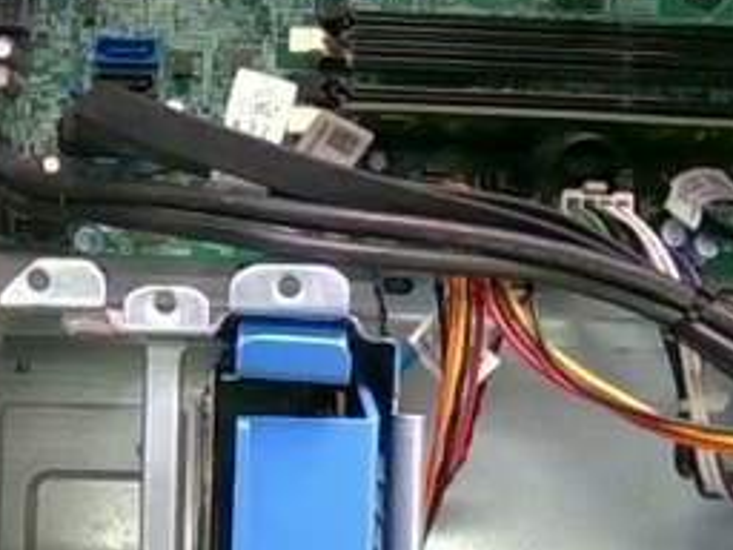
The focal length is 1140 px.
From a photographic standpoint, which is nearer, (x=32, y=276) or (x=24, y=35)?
(x=32, y=276)

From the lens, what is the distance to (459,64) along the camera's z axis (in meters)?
0.304

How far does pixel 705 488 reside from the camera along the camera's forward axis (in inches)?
10.96

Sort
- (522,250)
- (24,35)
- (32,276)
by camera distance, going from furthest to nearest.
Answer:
(24,35) > (522,250) > (32,276)

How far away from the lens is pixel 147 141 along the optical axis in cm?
23.9

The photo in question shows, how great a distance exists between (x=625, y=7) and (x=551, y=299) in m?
0.083

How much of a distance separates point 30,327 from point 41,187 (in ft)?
0.272

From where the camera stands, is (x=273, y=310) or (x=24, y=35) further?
(x=24, y=35)

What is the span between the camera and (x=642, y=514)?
0.329 meters

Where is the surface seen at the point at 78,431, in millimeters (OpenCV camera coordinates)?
(-80, 44, 309)

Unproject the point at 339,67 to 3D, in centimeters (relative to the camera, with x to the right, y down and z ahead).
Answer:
(-0.8, -5.5, 30.5)

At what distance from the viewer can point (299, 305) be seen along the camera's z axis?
16.3 cm

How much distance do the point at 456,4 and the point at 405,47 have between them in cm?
2.4

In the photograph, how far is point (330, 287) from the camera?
0.165 metres

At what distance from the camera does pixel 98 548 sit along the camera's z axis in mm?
308

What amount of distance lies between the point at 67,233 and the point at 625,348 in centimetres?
16.1

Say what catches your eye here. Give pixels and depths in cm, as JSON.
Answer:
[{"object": "disk", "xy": [304, 499], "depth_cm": 16.2}, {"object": "grey drive cage", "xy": [64, 499], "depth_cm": 30.8}]

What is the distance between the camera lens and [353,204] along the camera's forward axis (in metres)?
0.239
